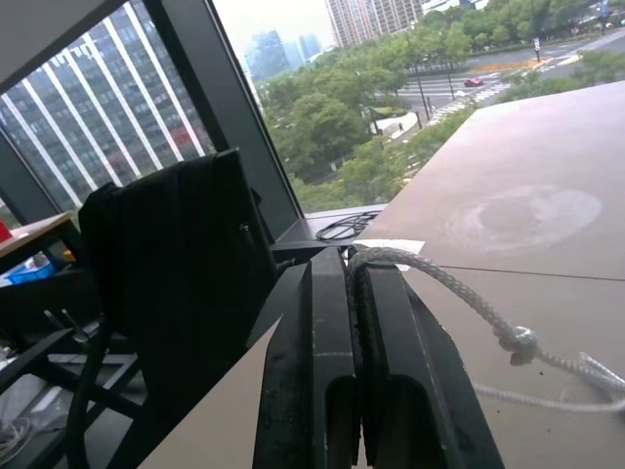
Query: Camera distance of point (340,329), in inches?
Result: Approximately 2.6 in.
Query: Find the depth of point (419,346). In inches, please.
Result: Approximately 2.5 in.
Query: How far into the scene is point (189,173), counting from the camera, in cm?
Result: Approximately 76.3 cm.
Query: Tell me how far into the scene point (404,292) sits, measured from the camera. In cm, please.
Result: Approximately 7.5 cm.
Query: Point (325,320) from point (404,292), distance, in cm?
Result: Approximately 1.8 cm.
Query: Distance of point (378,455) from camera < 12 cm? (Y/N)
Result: Y.
